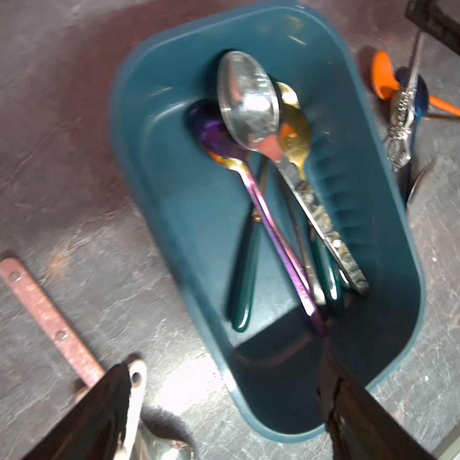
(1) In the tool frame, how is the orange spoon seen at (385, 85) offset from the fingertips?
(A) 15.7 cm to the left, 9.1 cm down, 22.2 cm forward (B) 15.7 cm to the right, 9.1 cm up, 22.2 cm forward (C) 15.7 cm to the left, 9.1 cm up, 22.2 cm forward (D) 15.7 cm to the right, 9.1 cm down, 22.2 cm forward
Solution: B
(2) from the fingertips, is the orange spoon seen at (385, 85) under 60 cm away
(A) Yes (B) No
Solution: A
